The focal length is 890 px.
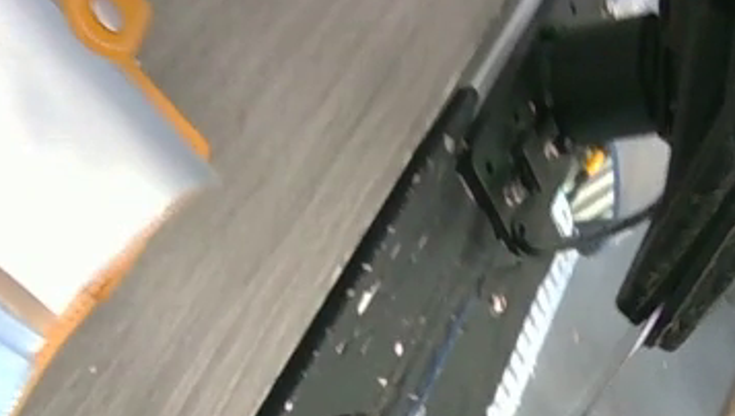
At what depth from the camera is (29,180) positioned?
236 mm

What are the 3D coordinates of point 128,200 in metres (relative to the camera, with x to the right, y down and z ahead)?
(-0.062, -0.001, 0.249)

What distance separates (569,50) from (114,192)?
0.282m

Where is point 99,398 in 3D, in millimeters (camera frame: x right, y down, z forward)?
(-76, 55, 262)

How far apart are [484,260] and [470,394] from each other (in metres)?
0.066

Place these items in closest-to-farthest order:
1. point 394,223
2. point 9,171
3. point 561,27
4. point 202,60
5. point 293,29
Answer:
1. point 9,171
2. point 202,60
3. point 293,29
4. point 394,223
5. point 561,27

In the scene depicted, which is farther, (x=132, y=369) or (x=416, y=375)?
(x=416, y=375)

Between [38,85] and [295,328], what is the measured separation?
5.13 inches

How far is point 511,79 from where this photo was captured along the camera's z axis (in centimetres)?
45.0

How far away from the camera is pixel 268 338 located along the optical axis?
31.5 cm

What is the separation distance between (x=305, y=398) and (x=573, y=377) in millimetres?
216

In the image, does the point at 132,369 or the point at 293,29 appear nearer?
the point at 132,369

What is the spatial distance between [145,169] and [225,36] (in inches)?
3.36

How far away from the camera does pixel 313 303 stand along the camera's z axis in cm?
33.4

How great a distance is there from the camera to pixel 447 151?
41.4cm

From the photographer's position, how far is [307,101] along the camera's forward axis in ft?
1.129

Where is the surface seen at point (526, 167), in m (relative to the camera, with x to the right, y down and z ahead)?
(0.080, -0.020, 0.445)

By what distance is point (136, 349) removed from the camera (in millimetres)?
274

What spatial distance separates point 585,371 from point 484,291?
12.1 cm

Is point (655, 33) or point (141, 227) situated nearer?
point (141, 227)

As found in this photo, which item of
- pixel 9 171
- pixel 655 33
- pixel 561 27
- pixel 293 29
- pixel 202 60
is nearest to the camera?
pixel 9 171

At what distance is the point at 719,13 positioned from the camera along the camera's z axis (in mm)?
177

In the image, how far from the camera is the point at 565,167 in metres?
0.486
